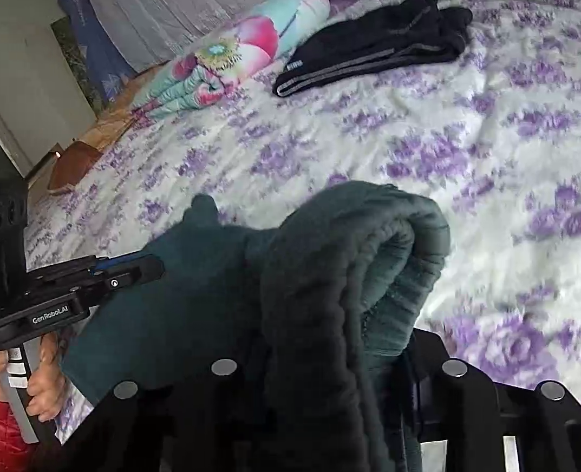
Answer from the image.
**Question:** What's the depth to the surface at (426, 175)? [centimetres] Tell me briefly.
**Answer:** The surface at (426, 175) sits about 20.7 cm away.

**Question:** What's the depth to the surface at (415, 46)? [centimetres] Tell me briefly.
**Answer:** The surface at (415, 46) sits about 33.6 cm away.

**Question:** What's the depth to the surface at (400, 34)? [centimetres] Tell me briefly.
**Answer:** The surface at (400, 34) sits about 36.2 cm away.

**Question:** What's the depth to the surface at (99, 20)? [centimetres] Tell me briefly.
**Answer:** The surface at (99, 20) sits about 98.5 cm away.

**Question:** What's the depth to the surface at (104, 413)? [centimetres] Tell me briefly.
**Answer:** The surface at (104, 413) sits about 6.3 cm away.

